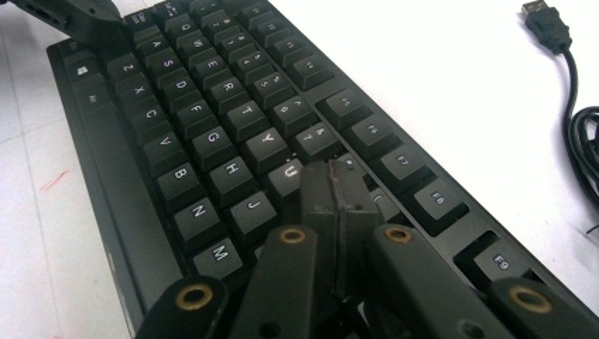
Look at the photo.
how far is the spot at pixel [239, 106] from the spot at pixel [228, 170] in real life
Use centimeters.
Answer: Just about 3.3 cm.
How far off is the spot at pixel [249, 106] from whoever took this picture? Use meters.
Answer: 0.139 m from the camera.
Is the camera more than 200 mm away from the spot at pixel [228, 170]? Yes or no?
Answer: no
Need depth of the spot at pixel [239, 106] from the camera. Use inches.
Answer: 5.5 in, roughly.
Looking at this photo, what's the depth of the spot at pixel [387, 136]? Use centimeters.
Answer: Estimated at 12.8 cm.
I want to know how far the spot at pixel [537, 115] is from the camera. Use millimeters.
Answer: Approximately 162 mm.
